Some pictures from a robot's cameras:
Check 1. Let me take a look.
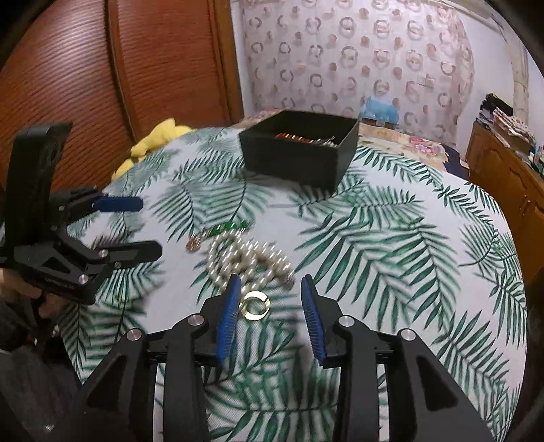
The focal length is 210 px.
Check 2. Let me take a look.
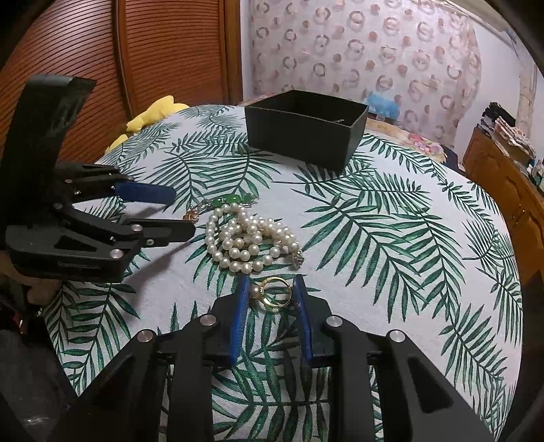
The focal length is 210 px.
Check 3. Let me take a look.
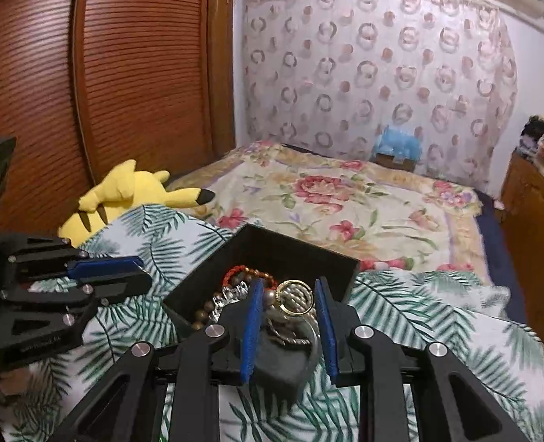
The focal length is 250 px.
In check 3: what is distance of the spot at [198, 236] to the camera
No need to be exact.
It's roughly 345 mm from the lens.
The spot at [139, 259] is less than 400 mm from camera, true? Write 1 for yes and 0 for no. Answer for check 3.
1
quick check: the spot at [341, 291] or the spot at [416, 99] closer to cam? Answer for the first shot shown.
Going with the spot at [341, 291].
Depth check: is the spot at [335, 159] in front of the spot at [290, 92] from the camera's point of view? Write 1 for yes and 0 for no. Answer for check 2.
1
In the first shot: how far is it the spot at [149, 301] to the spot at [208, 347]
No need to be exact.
Best guess: 123 mm.
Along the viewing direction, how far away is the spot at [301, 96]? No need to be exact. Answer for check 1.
Somewhere near 1834 mm.
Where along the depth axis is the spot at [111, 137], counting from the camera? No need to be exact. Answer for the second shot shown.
Looks like 685 mm.
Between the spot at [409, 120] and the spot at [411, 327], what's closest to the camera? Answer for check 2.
The spot at [411, 327], by the look of it.
